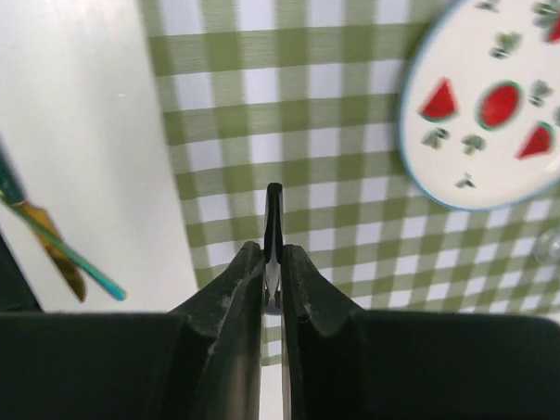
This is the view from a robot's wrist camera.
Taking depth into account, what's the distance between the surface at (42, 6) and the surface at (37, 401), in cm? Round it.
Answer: 26 centimetres.
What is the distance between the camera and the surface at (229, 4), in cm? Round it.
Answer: 23 centimetres.
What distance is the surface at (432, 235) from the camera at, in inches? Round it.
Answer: 15 inches.
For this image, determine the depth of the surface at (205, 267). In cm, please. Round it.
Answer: 34 centimetres.
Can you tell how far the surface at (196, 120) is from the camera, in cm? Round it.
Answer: 27 centimetres.
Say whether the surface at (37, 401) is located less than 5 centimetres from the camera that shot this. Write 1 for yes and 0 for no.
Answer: 1
